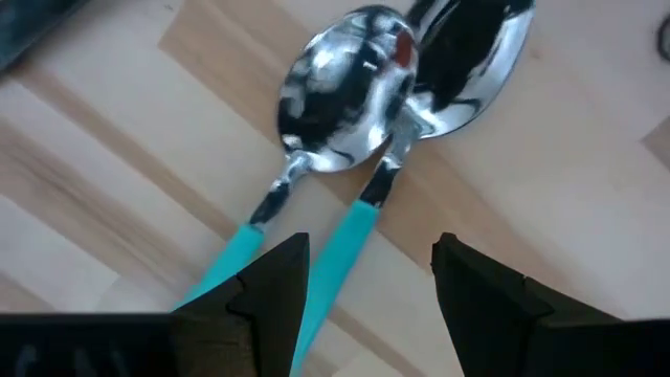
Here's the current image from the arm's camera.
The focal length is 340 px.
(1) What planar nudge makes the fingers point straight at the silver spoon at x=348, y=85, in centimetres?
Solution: Left 0.8 cm; up 4.9 cm.
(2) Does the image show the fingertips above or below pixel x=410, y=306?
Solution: Above.
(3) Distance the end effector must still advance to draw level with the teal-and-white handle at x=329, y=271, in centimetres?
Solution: 1.1 cm.
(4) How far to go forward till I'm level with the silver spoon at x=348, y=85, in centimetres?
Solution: 1.4 cm.
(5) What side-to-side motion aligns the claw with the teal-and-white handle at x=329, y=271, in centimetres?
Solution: Left 1.4 cm.
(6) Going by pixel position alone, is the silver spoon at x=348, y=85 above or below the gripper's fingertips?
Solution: Above.
